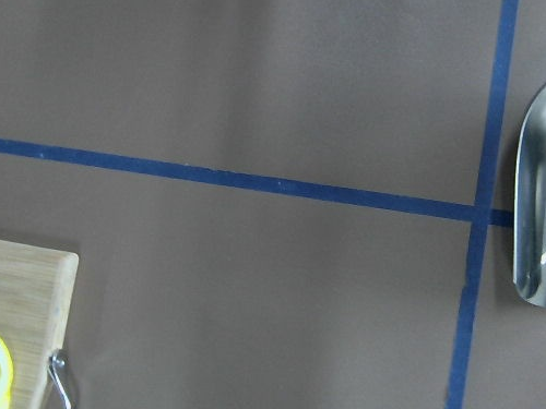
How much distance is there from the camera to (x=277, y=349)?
0.320 meters

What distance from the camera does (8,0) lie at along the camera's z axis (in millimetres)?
344

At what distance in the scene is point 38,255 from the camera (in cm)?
32.3

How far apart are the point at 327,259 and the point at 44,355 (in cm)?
18.7

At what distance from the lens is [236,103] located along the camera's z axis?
12.81 inches

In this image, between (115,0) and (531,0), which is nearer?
(531,0)

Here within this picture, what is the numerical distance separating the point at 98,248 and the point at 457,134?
0.787 feet

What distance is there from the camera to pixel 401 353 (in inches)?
12.29

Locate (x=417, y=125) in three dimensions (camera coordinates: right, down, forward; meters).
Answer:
(0.091, -0.049, 0.313)

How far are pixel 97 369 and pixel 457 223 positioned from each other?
24.5cm

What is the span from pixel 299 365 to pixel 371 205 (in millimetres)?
110

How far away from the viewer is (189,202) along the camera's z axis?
328 millimetres

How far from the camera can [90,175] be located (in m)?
0.335

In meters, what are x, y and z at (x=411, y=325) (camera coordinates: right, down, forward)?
(0.085, 0.074, 0.312)

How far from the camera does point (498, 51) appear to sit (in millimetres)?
308

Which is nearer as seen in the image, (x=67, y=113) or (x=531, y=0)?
(x=531, y=0)

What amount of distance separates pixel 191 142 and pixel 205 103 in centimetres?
2.7

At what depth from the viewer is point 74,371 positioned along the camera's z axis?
333mm

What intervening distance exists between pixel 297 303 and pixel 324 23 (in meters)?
0.180

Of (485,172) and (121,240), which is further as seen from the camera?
(121,240)

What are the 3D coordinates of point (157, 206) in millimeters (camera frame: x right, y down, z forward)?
(-74, 1, 330)
